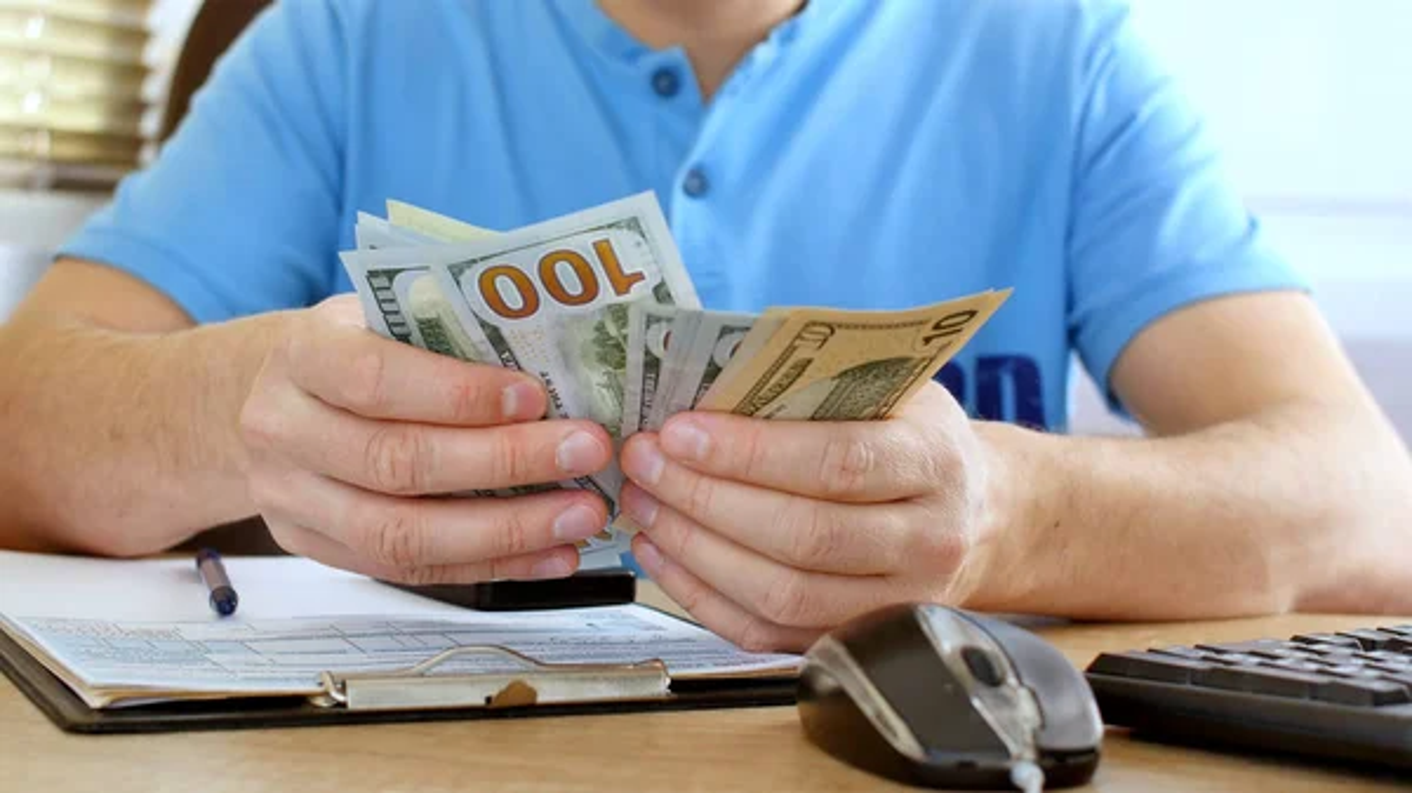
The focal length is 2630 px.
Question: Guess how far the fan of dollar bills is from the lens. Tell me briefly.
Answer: It's roughly 73.2 centimeters from the lens.

